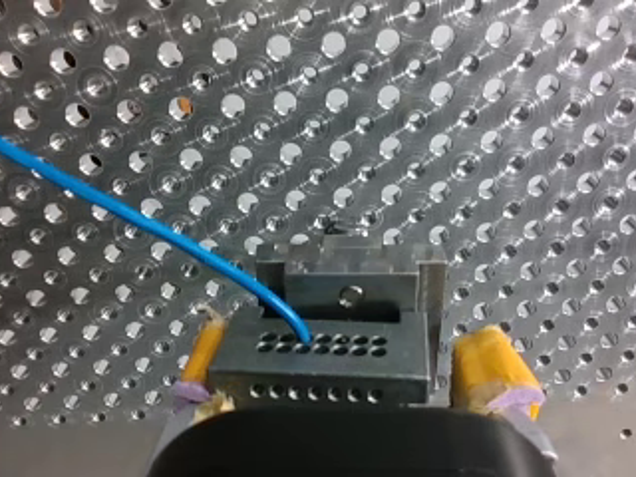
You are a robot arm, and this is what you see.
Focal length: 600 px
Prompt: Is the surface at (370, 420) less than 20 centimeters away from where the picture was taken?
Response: Yes

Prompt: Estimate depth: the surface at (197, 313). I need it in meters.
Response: 0.276 meters

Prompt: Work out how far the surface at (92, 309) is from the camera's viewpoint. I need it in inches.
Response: 10.9 inches

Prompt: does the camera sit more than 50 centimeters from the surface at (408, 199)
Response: No

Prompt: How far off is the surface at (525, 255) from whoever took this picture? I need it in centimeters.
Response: 25.7 centimeters

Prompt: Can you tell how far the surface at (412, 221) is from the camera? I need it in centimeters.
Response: 25.2 centimeters

